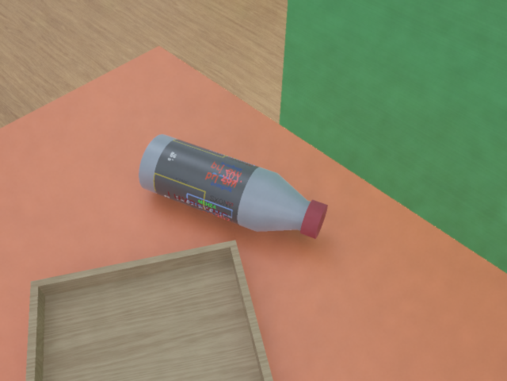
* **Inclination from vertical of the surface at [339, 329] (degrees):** 90
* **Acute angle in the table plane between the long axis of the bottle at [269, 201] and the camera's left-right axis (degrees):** 24
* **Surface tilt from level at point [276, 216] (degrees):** 63
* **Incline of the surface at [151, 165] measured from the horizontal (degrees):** 44
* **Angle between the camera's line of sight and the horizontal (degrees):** 51
